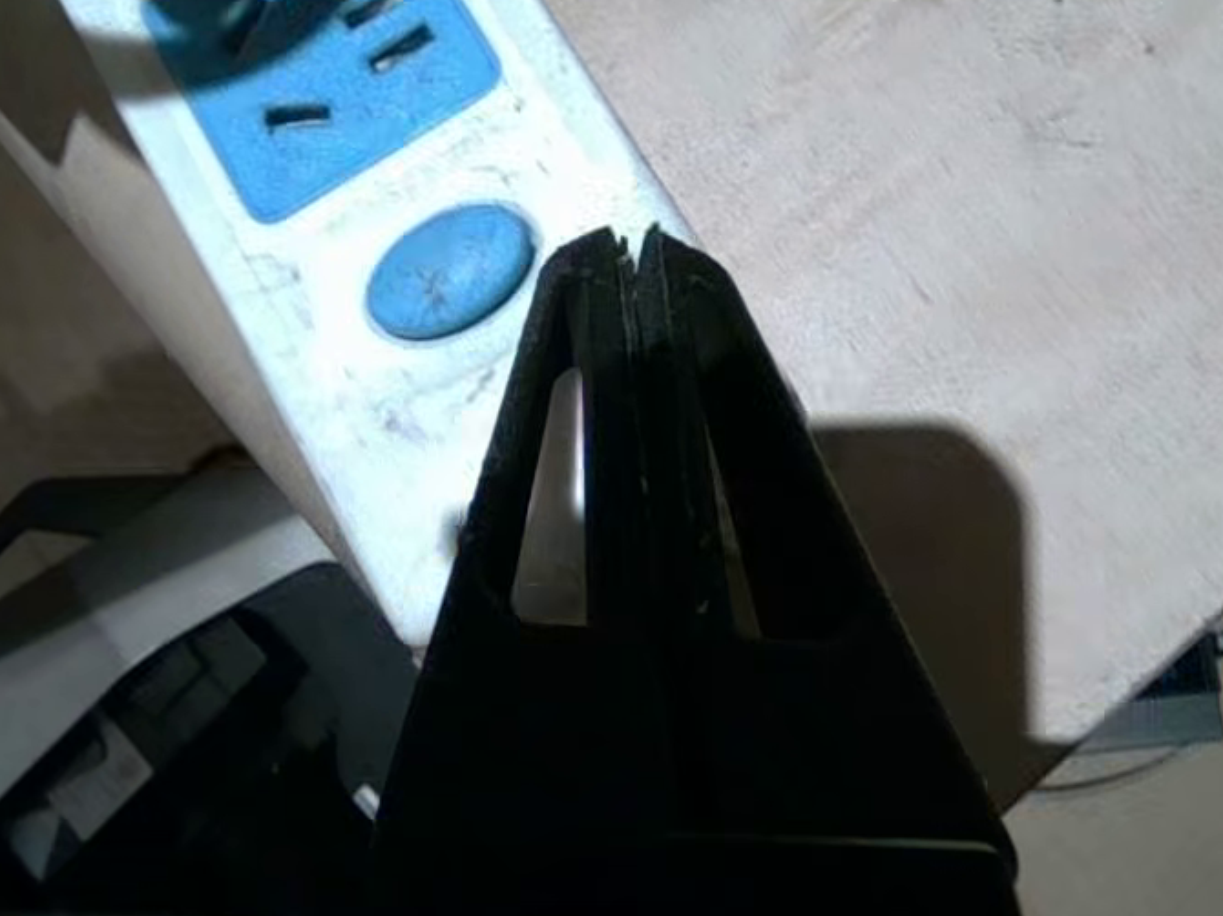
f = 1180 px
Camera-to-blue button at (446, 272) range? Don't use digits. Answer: five inches
